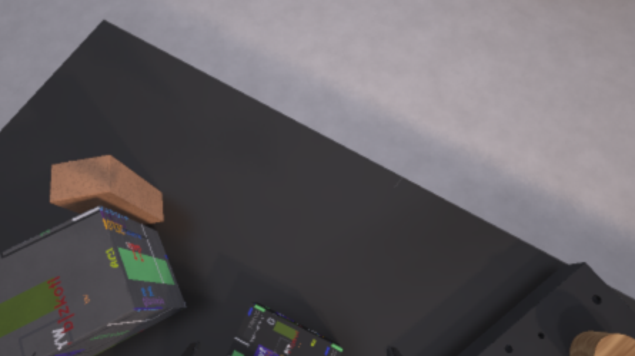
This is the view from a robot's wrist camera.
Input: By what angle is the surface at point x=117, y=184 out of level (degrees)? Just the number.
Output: 90
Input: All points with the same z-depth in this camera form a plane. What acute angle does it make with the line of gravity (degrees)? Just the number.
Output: 72
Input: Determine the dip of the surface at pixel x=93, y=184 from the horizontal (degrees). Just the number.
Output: 0
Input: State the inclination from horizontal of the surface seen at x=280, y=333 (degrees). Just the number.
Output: 0
